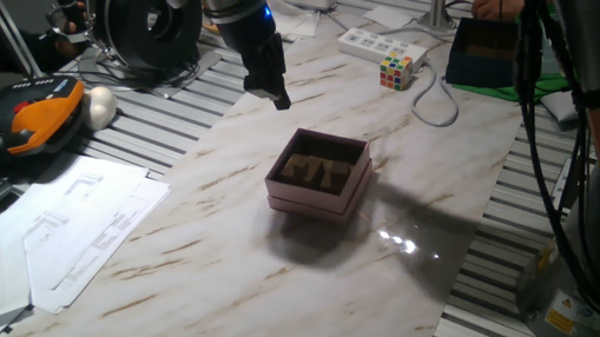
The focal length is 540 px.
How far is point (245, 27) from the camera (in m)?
0.71
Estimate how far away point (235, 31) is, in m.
0.72
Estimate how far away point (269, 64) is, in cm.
77.2
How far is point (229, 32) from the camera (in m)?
0.72
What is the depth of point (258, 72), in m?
0.77
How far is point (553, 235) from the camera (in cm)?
72.7
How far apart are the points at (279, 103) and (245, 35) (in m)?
0.13
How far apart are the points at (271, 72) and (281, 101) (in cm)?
5.5
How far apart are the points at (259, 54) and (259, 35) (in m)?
0.04
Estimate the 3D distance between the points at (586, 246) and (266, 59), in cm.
49.7
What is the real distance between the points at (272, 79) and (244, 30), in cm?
9.4
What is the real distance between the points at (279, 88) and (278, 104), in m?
0.03
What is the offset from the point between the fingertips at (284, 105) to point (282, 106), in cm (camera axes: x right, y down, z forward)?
-0.1, 0.6, -2.2
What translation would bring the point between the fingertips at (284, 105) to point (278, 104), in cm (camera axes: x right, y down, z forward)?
-0.6, 0.3, -2.4
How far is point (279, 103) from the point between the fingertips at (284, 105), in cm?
2.7
